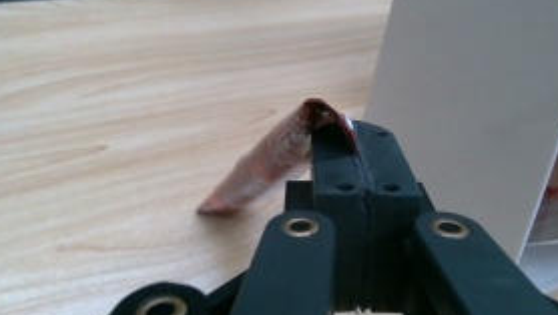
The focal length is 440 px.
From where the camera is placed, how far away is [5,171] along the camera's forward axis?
0.223 metres

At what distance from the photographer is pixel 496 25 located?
15.0 cm

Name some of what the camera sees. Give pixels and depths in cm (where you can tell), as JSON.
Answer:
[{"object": "counter", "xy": [61, 95], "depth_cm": 26.6}, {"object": "small red sachet", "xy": [265, 169]}, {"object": "dispenser box", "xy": [492, 65], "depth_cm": 15.6}]

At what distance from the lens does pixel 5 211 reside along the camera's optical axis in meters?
0.207

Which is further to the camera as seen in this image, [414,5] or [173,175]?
[173,175]

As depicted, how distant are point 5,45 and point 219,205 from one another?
20.0cm

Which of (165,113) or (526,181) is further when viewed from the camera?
(165,113)

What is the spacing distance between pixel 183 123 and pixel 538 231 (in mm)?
188

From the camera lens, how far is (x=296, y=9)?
0.364m

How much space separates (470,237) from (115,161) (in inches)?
7.89

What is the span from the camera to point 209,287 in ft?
0.617

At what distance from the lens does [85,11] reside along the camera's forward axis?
1.094 feet

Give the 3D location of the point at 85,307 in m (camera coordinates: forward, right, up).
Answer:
(0.179, -0.076, -0.059)

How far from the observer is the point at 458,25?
0.167 metres

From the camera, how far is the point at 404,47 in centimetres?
20.4

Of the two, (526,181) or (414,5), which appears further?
(414,5)

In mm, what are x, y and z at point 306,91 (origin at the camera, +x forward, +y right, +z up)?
(287, 18, 44)

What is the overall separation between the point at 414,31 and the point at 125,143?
0.161 metres
